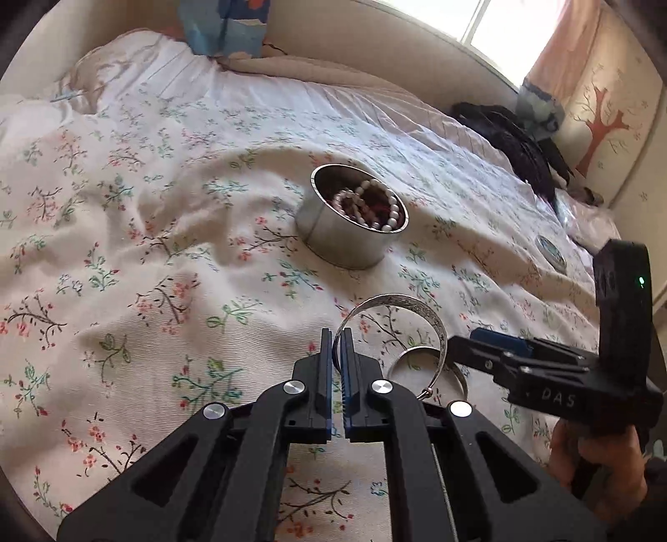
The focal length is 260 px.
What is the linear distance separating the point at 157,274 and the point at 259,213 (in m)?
0.109

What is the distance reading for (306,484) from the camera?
0.298 ft

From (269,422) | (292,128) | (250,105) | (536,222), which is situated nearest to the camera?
(269,422)

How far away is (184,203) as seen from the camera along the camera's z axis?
21.5 cm

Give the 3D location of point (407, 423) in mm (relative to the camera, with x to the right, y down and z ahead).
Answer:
(22, 43, 61)

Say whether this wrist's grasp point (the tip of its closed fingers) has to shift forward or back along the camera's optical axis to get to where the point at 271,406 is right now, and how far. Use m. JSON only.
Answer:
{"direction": "back", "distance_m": 0.062}

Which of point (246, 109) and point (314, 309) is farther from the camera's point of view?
point (246, 109)

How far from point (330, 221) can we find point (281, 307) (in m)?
0.081

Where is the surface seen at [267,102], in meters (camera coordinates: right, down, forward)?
(-0.148, -0.392, 0.490)

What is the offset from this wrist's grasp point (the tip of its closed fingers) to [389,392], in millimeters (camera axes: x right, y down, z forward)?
(19, 5, -55)

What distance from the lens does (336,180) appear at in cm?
25.6

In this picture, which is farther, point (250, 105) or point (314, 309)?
point (250, 105)

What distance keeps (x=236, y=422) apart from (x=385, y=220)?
0.223m

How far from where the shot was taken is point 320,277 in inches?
7.95

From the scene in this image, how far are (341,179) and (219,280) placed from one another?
0.535 feet

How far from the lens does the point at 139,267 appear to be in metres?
0.170

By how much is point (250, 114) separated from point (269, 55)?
589mm

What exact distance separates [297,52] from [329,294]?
3.451ft

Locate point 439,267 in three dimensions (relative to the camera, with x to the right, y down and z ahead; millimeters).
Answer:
(124, -5, 278)

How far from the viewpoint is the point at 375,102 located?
26.01 inches

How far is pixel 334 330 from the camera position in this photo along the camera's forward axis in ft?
0.549

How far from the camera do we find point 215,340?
127 millimetres

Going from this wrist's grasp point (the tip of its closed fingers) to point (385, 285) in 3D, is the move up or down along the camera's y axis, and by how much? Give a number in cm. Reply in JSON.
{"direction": "up", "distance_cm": 2.2}

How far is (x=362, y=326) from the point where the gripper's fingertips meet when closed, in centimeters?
5.7

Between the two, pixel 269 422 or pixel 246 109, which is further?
pixel 246 109

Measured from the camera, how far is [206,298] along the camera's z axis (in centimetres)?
14.5

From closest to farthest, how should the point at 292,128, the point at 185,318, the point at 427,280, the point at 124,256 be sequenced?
1. the point at 185,318
2. the point at 124,256
3. the point at 427,280
4. the point at 292,128
